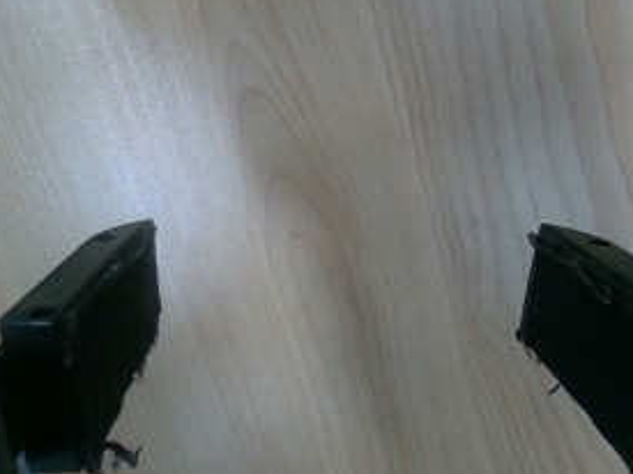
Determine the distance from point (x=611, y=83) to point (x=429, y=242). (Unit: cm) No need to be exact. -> 8 cm
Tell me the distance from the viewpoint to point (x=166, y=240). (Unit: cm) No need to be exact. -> 17 cm
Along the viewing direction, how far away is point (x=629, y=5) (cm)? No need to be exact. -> 16 cm
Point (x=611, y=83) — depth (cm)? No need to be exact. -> 17 cm
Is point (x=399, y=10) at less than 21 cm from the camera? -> yes
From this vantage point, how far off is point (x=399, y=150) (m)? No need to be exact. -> 0.17 m
